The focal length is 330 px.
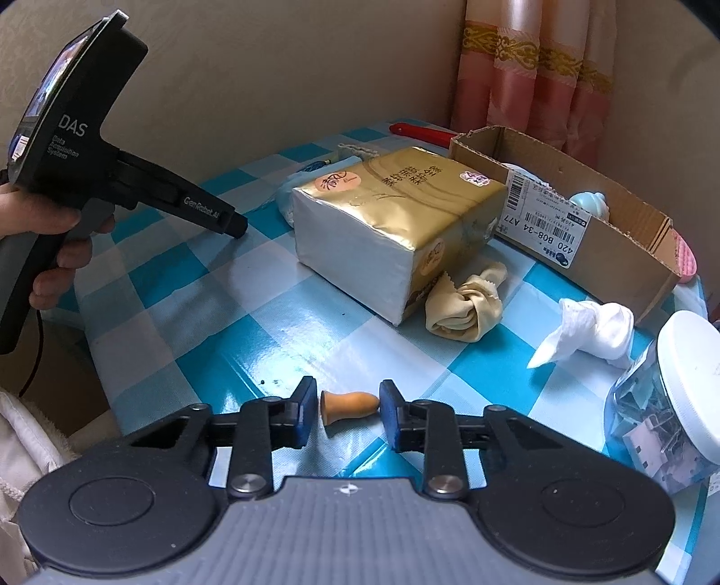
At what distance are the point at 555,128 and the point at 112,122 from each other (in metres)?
0.69

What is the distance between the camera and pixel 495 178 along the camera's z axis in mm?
237

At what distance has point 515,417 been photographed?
0.08m

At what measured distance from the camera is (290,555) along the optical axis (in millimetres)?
40

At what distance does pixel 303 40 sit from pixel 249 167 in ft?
0.59

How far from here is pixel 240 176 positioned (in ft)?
1.14

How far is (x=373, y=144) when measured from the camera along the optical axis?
418mm

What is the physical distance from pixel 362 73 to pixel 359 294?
0.39 m

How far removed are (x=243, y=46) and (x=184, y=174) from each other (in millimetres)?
161

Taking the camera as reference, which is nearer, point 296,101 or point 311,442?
point 311,442

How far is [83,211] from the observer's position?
0.428 feet

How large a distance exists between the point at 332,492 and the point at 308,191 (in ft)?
0.58

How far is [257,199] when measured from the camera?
30.6 centimetres

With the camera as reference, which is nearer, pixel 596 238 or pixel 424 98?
pixel 596 238

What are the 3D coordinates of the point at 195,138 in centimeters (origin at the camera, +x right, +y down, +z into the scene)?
(-16.6, -18.7, 30.5)

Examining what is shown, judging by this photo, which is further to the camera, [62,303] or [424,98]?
[424,98]

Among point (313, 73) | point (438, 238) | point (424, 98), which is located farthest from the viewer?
point (424, 98)

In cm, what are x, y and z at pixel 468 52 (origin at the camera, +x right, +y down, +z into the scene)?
(23.3, -49.9, 47.9)

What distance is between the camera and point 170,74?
0.23 metres

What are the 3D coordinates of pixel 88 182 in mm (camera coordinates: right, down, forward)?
(-121, -59, 113)

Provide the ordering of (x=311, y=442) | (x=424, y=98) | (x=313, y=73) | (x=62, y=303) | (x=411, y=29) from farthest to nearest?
(x=424, y=98) > (x=411, y=29) > (x=313, y=73) > (x=62, y=303) > (x=311, y=442)

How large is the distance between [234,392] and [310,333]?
5.7 cm

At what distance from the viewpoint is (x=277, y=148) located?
0.39 metres
